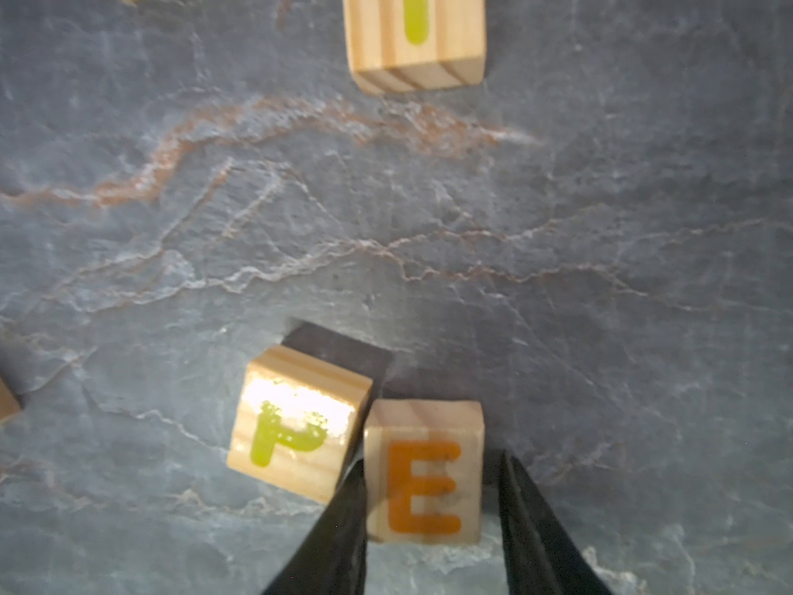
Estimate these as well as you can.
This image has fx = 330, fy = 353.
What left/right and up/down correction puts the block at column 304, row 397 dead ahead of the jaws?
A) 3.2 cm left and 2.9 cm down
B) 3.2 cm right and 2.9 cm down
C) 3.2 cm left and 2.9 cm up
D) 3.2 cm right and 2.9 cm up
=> C)
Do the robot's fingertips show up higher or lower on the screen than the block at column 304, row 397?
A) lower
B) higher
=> A)
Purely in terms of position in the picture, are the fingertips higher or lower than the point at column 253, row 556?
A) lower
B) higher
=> B)
